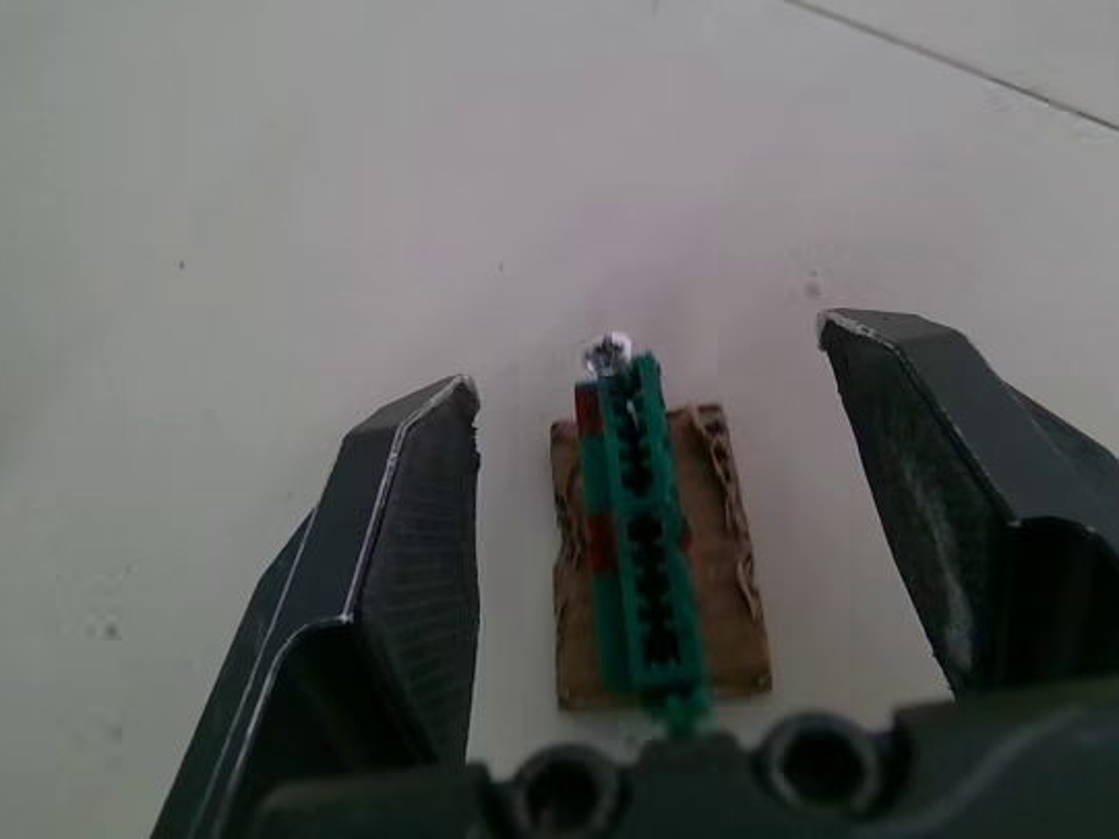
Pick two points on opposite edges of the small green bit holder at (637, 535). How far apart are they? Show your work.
True size ≈ 1.1 cm
Opposite edges: (588, 542), (684, 530)
Apparent size = √((684 − 588)² + (542 − 530)²) = 97 px
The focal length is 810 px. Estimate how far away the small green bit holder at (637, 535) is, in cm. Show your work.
Depth = focal length × true size ÷ apparent size = 810 × 1.1 ÷ 97 = 9.2 cm
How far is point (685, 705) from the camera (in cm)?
8.9
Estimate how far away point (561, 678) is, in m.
0.091
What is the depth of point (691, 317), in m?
0.114
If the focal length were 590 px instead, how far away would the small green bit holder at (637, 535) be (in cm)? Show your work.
Depth = focal length × true size ÷ apparent size = 590 × 1.1 ÷ 97 = 6.7 cm
